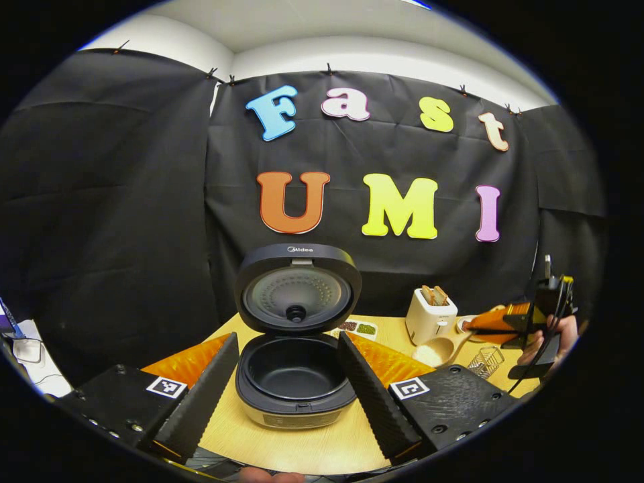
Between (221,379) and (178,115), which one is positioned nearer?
(221,379)

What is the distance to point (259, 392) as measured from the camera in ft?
0.784

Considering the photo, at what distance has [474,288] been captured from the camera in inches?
31.05

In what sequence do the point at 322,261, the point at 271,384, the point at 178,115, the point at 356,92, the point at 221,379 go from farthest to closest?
the point at 356,92, the point at 178,115, the point at 271,384, the point at 322,261, the point at 221,379

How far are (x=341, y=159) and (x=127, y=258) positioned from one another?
0.978 meters

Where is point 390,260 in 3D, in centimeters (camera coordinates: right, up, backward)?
(29.4, -9.2, -88.3)

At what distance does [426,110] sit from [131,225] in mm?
1399

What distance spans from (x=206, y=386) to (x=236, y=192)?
36.98 inches

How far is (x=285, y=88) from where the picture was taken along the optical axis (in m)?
0.800

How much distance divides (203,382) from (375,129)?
104.4 cm

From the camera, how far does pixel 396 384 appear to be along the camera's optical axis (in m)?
0.068

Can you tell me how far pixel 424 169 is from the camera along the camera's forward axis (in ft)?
2.722

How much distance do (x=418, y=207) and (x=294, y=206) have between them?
541 mm

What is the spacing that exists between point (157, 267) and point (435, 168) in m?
1.275

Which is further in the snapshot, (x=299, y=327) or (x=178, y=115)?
(x=178, y=115)

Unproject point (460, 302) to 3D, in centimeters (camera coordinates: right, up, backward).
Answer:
(66.4, -31.6, -81.8)

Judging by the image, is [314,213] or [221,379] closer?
[221,379]

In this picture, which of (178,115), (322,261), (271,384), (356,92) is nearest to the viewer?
(322,261)

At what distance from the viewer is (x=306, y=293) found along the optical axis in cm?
38.2

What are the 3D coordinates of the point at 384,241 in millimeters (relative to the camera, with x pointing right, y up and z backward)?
(265, 2, -885)

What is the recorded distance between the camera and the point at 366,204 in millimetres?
885

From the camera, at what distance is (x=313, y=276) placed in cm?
34.8

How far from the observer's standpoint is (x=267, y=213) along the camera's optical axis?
0.908 meters
